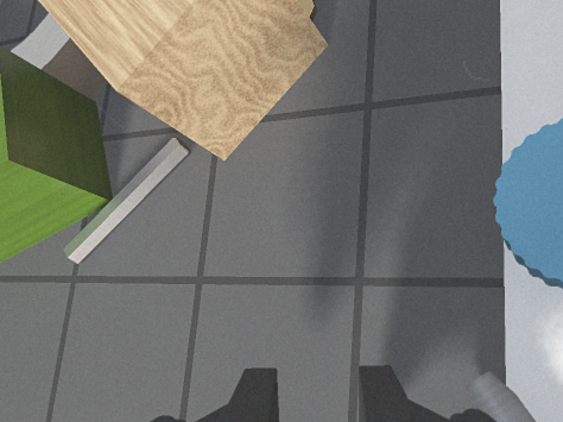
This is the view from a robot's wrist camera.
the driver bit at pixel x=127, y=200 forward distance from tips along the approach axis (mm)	68
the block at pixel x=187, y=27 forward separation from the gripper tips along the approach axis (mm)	35
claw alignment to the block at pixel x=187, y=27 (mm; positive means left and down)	33, -86
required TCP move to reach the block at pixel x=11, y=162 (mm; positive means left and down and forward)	89, -49, 47
